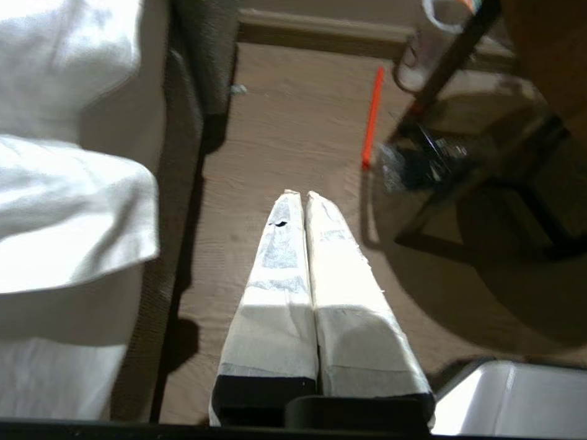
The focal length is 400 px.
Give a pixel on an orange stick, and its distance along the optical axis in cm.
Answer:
[373, 114], 81.7 cm

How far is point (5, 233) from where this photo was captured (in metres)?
0.163

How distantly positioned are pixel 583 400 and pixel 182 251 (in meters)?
0.587

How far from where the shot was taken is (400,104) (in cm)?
83.4

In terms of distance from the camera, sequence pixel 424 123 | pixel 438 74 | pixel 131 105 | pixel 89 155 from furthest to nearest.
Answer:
pixel 424 123 > pixel 438 74 > pixel 131 105 > pixel 89 155

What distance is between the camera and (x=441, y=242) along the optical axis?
0.754 meters

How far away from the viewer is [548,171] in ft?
2.687

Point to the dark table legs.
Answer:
[488, 176]

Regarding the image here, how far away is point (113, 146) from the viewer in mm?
286

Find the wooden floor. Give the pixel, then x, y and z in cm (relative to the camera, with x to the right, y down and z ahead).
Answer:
[289,120], at (-0.9, -19.8, 80.1)

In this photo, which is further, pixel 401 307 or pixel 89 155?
pixel 401 307

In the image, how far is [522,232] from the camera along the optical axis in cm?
77.2

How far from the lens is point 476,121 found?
33.05 inches

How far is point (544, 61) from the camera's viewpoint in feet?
0.992

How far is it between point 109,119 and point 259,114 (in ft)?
1.809

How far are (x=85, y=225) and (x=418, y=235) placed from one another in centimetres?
65.8

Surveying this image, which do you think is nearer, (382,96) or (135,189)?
(135,189)

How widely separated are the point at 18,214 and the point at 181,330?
557mm

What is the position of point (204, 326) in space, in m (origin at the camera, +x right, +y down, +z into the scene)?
(-0.155, 0.184, 0.678)

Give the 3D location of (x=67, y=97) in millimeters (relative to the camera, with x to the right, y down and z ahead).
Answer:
(-109, -59, 186)
